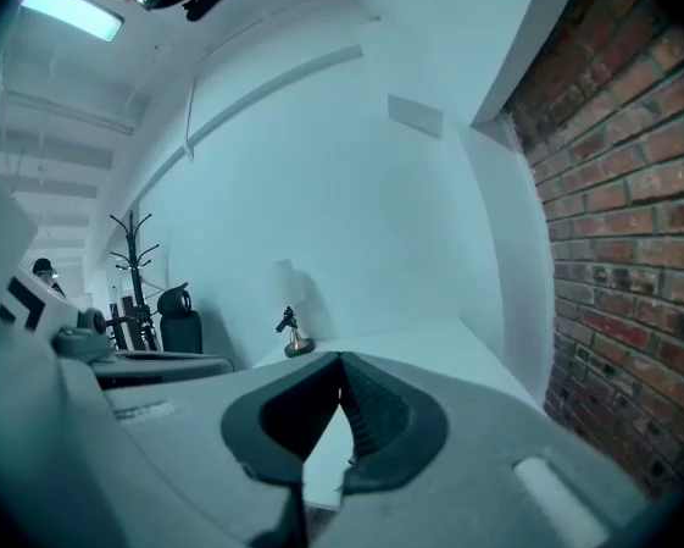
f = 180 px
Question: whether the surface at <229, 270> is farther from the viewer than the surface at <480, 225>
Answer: Yes

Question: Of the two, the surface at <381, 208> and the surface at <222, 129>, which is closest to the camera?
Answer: surface at <381, 208>

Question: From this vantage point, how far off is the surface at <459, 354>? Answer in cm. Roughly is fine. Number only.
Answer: 46

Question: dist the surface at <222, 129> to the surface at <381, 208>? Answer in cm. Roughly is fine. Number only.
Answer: 120

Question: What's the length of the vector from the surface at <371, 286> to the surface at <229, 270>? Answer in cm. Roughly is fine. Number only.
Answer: 78

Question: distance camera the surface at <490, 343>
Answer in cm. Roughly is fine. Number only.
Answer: 59

